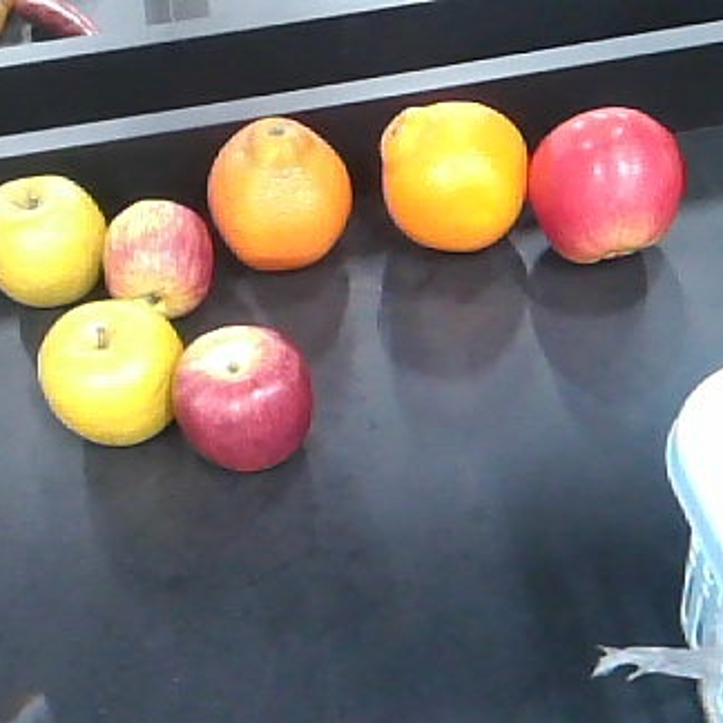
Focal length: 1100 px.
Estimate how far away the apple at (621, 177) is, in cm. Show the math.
Real span: about 9.2 cm
Opposite edges: (534, 207), (682, 157)
Span in pixels = sqrt((682 - 534)^2 + (207 - 157)^2) = 156 px
Distance = focal length * real span / span in pixels = 1100 * 9.2 / 156 = 64.9 cm
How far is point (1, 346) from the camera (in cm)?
70.7
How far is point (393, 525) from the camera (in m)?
0.602
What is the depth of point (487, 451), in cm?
63.0
